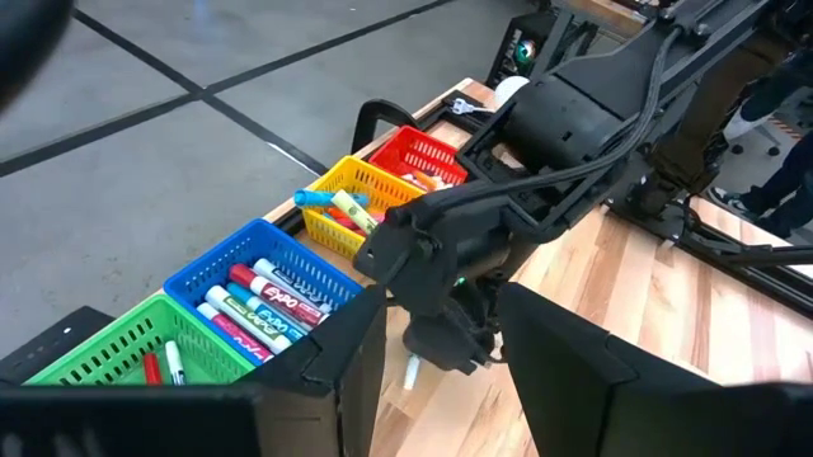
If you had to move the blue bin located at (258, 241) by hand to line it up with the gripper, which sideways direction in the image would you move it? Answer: right
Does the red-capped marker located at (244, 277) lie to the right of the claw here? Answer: no
